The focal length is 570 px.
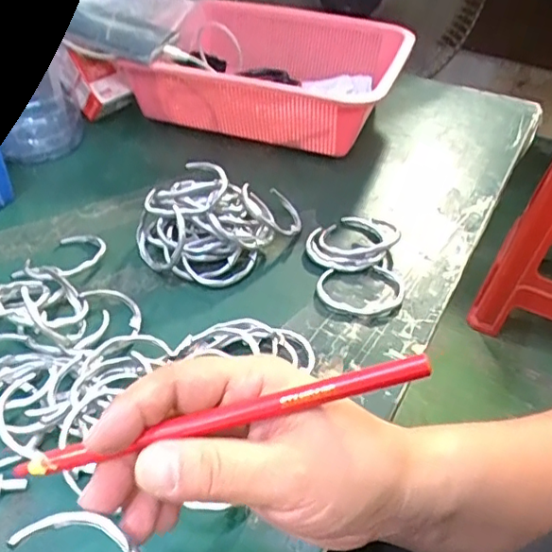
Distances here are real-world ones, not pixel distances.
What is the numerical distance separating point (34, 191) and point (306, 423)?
1.449 feet

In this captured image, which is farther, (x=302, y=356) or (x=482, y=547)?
(x=302, y=356)

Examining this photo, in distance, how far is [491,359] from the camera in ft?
4.45

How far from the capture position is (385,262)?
0.46 meters

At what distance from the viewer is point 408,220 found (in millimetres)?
525

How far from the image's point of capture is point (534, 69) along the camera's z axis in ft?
5.78

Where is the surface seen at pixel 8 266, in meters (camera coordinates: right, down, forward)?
(-0.217, -0.008, 0.452)

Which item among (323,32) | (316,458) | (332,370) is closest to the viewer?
(316,458)

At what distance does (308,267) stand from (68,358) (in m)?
0.20

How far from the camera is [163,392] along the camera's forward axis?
21.0 cm

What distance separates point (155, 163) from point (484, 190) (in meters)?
0.33

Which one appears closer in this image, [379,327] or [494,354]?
[379,327]

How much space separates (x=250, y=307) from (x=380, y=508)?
232 mm

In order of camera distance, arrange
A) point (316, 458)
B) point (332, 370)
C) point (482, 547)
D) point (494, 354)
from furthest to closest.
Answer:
point (494, 354) → point (332, 370) → point (482, 547) → point (316, 458)

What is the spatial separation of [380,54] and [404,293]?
0.33 meters

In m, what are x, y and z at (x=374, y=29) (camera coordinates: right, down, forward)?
(0.107, -0.268, 0.623)

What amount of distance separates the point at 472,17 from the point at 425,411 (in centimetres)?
74.7

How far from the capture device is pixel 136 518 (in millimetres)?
219

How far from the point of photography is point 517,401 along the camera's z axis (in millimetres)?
1286

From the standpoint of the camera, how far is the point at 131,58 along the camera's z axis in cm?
54.7

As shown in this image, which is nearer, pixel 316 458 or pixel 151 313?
pixel 316 458

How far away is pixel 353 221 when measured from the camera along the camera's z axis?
0.50 meters

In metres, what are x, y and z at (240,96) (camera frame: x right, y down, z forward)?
(-0.034, -0.172, 0.545)
